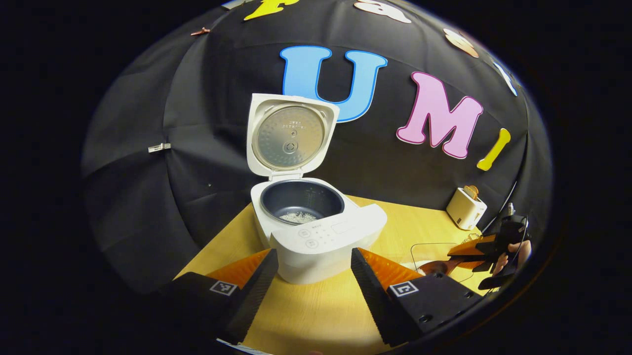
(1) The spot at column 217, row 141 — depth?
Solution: 21.9 in
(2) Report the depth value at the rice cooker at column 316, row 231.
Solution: 8.7 in
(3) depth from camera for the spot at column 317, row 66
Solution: 14.1 in
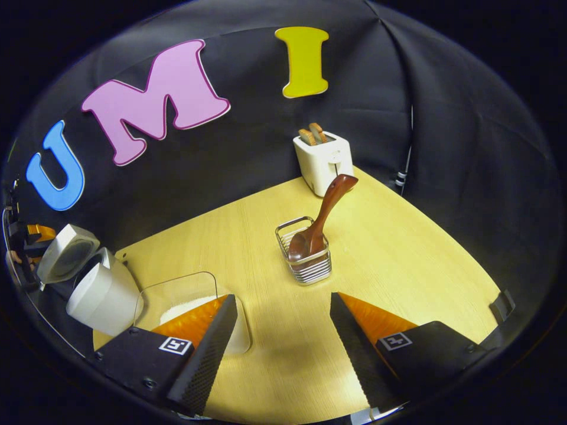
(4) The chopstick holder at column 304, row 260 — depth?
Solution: 11.4 in
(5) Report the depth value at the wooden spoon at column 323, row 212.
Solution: 11.0 in
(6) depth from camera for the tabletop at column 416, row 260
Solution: 11.9 in
